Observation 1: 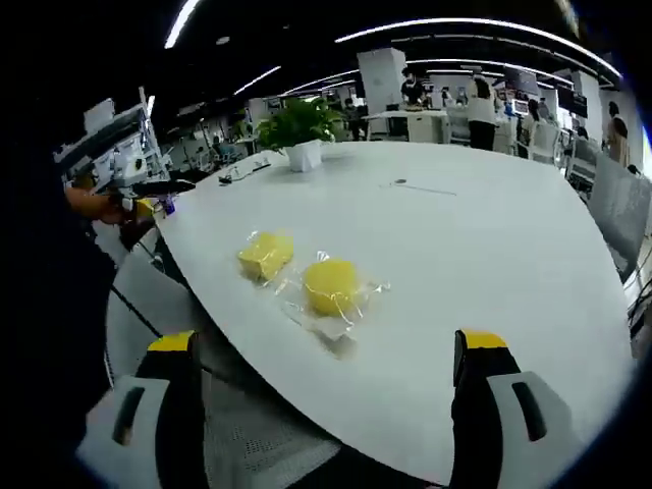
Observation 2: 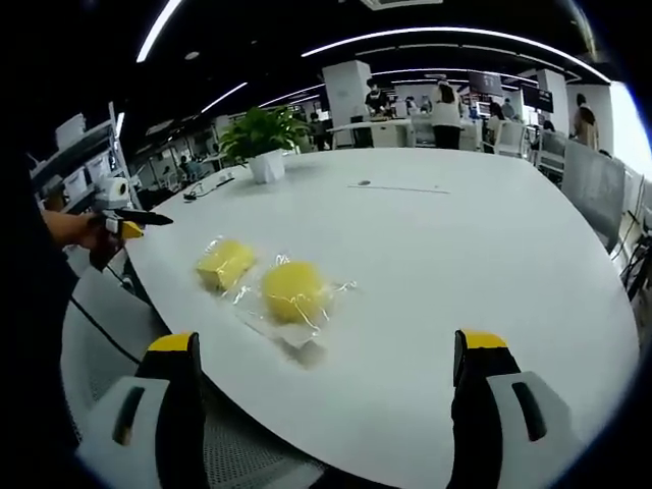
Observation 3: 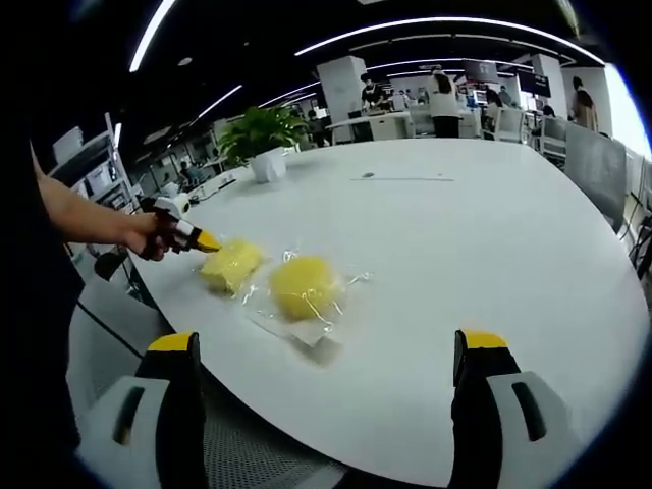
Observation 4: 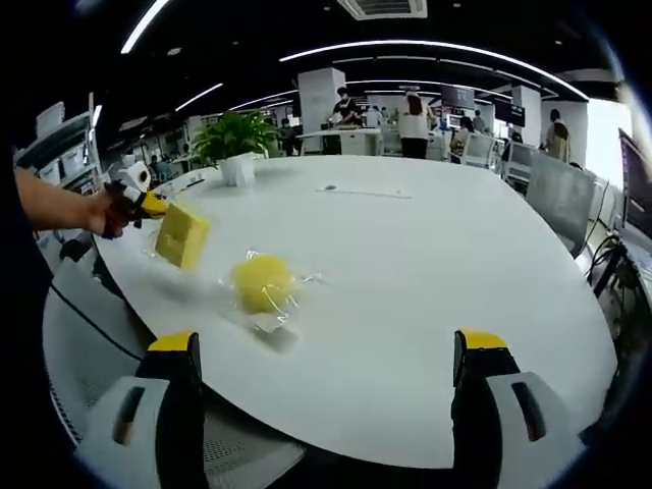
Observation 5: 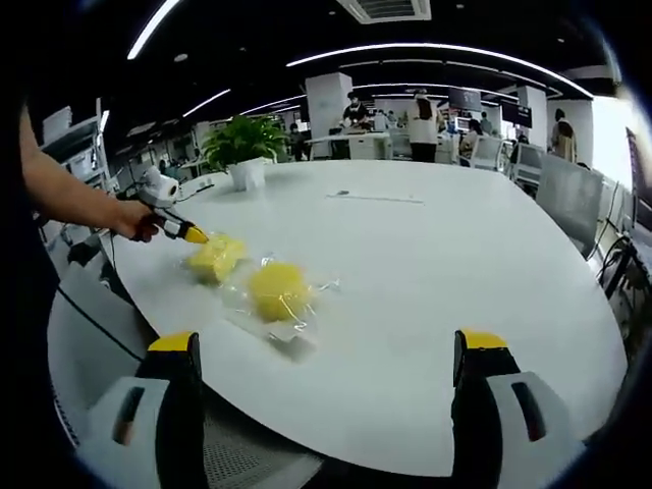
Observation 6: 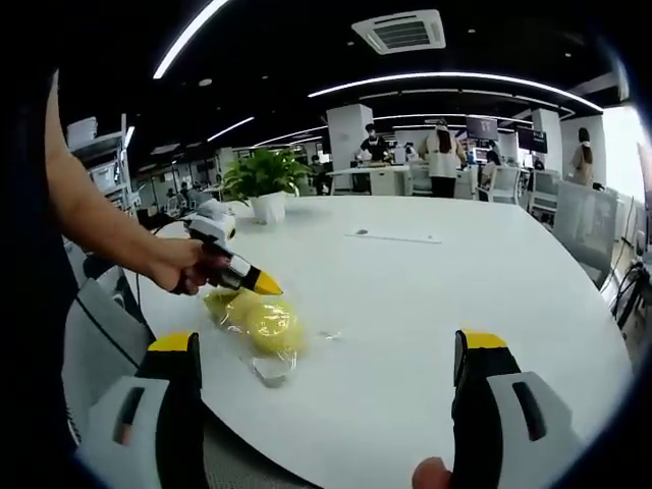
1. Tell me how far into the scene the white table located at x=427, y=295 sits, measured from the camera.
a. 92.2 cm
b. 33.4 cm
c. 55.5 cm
b. 33.4 cm
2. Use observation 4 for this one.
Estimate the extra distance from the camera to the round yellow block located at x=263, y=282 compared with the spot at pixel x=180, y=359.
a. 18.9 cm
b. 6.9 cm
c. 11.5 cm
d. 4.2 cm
a. 18.9 cm
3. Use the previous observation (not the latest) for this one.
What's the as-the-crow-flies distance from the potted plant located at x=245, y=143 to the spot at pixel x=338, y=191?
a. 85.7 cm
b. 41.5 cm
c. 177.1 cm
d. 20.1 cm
b. 41.5 cm
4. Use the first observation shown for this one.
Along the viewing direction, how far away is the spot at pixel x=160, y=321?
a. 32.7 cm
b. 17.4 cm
a. 32.7 cm
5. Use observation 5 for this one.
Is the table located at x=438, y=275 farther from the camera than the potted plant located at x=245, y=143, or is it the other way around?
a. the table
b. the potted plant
b. the potted plant
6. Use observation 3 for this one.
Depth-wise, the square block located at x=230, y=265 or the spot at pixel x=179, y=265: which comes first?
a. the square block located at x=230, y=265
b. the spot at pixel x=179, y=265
a. the square block located at x=230, y=265
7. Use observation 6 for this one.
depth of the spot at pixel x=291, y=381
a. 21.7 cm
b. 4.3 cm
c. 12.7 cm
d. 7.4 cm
a. 21.7 cm
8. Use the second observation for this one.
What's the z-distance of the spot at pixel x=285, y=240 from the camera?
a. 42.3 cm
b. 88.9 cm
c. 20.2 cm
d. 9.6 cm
a. 42.3 cm
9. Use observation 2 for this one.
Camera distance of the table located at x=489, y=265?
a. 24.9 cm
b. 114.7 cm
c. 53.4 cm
a. 24.9 cm
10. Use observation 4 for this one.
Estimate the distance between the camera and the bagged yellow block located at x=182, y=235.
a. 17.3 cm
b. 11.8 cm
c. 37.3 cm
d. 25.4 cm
d. 25.4 cm
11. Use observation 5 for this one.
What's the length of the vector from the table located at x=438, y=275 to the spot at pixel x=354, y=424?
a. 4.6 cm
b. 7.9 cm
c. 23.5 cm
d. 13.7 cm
c. 23.5 cm
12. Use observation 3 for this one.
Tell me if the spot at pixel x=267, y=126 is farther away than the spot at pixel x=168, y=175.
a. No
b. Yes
a. No
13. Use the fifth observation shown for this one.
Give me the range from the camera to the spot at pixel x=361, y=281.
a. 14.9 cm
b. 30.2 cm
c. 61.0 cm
b. 30.2 cm
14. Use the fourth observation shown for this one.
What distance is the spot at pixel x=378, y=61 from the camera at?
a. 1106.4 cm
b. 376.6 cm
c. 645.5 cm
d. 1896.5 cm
b. 376.6 cm
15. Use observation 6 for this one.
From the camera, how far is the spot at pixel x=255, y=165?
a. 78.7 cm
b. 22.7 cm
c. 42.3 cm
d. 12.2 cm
a. 78.7 cm
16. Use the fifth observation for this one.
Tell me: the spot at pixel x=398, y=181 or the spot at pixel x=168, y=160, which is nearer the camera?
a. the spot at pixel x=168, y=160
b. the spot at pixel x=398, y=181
b. the spot at pixel x=398, y=181
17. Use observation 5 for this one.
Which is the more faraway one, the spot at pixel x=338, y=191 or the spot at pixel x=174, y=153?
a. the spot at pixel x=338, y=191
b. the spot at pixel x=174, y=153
b. the spot at pixel x=174, y=153
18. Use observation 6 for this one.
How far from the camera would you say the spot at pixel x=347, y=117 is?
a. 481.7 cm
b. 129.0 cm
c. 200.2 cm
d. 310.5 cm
a. 481.7 cm
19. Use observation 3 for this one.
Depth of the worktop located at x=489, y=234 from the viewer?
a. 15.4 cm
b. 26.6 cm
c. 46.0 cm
b. 26.6 cm
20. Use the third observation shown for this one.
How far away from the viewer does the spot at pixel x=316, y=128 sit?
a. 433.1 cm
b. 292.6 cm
a. 433.1 cm
